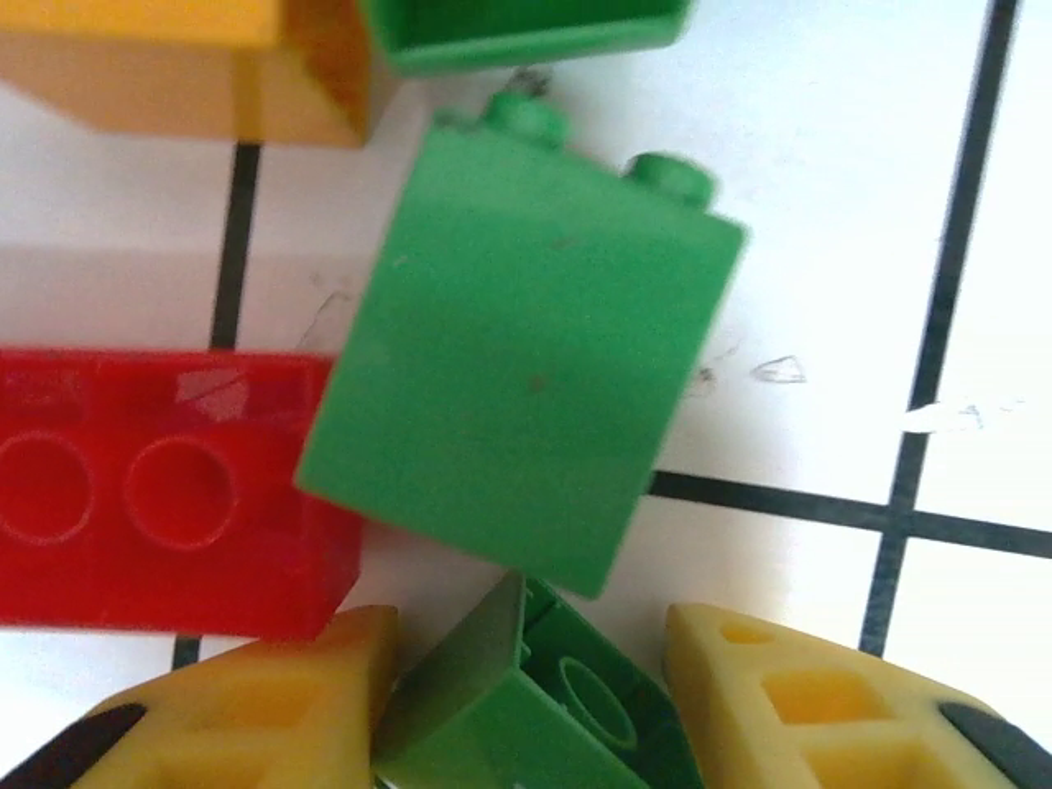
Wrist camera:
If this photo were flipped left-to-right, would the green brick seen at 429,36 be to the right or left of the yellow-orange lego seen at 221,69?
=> Left
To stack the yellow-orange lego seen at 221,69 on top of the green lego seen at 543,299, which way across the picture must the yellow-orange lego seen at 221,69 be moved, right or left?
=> Right
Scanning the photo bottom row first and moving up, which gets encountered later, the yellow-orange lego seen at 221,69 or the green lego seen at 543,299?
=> The yellow-orange lego
